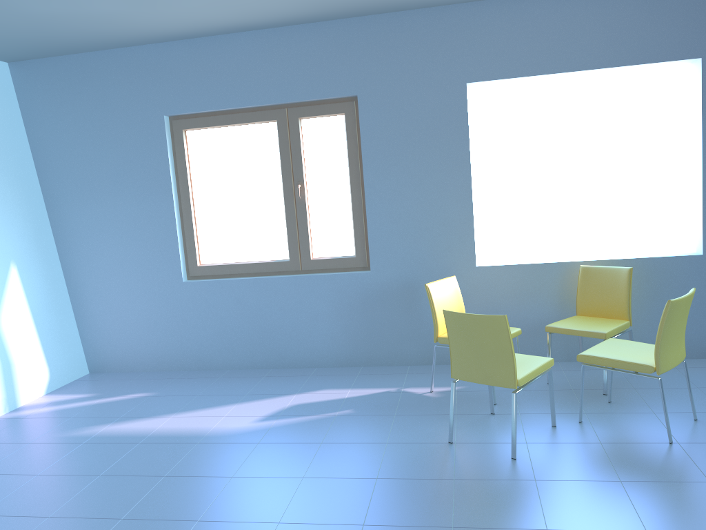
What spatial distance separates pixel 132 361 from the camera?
16.1ft

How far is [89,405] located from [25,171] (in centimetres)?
190

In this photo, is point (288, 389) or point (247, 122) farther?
point (247, 122)

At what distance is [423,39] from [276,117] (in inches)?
46.6

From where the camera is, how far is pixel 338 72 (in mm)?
4313

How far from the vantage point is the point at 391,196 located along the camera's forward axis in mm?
4366

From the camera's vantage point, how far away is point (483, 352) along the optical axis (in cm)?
295

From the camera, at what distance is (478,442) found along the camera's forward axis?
3124mm

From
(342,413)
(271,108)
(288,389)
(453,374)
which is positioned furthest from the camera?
(271,108)

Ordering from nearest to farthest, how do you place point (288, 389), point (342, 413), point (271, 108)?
point (342, 413), point (288, 389), point (271, 108)

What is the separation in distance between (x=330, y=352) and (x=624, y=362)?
2.19 m

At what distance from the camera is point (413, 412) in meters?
3.60

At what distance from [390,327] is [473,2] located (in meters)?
2.32

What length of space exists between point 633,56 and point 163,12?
9.87 ft

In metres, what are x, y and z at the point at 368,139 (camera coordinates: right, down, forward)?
(0.11, -0.89, 4.34)

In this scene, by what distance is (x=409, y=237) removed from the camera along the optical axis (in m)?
4.39

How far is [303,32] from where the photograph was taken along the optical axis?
432cm

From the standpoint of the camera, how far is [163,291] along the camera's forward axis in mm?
4784

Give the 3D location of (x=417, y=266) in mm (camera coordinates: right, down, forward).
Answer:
(464, 12, 4406)

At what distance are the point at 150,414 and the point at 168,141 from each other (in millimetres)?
2024

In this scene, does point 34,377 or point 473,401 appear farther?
point 34,377

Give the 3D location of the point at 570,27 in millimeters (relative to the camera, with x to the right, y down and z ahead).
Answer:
(1426, -1557, 4009)

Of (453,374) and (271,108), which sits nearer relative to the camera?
(453,374)
